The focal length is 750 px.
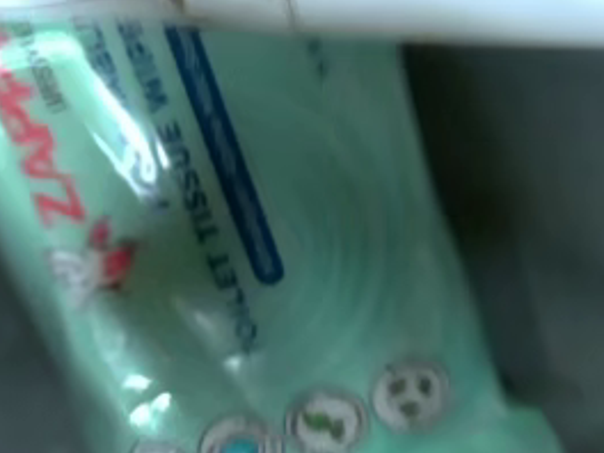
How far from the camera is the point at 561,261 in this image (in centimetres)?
14.6

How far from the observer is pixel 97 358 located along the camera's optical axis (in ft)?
0.431

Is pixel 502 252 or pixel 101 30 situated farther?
pixel 502 252

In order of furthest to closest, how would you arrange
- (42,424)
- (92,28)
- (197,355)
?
(42,424) → (197,355) → (92,28)

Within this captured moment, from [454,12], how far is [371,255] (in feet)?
0.153

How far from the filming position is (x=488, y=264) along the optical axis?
14.5cm

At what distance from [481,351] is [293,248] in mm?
44

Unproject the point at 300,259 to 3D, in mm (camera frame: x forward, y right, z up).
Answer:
(126, 0, -6)

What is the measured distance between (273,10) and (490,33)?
0.030m

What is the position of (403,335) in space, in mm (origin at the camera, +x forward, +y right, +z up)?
(133, 18, -19)

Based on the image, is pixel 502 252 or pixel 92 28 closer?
pixel 92 28

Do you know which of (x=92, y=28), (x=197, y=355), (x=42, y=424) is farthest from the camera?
(x=42, y=424)

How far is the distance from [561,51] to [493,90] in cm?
1.4

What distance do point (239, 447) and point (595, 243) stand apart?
7.9 cm

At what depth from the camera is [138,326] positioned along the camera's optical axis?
0.421 feet

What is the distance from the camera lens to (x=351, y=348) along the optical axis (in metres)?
0.132

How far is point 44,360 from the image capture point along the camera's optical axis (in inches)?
5.86

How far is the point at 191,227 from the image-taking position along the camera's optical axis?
12.2 cm

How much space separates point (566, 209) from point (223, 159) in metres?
0.069

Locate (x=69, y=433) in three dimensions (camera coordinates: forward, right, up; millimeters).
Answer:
(153, -47, -42)

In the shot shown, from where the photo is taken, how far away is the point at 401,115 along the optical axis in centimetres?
12.4

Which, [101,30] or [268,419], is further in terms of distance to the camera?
[268,419]

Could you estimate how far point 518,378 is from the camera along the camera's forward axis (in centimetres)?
15.2
